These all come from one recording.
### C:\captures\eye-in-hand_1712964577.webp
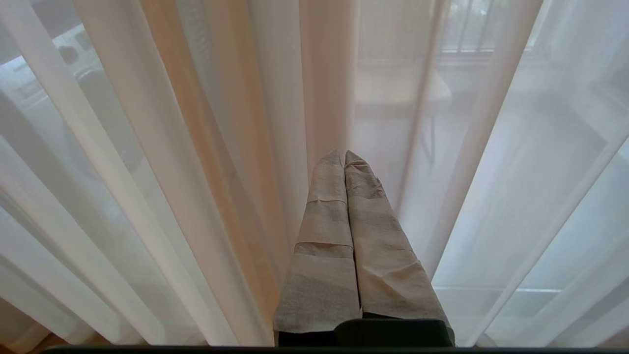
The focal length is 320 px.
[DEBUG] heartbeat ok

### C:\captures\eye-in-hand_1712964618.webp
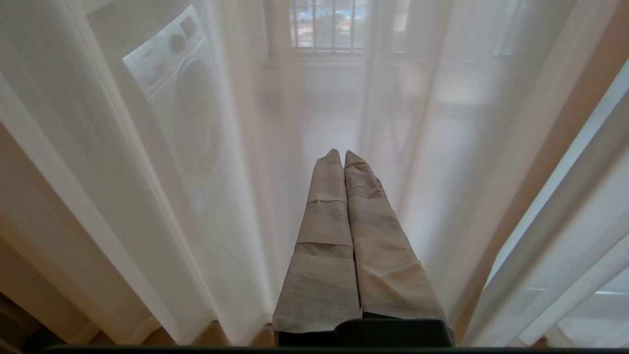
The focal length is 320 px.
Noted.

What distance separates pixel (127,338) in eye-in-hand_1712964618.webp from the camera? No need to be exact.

1053 millimetres

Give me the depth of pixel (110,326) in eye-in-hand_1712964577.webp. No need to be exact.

986 millimetres

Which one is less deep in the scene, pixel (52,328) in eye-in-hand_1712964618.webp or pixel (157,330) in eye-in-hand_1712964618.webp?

Pixel (52,328) in eye-in-hand_1712964618.webp

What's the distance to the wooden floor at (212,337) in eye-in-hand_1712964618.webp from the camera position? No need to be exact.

1083 millimetres

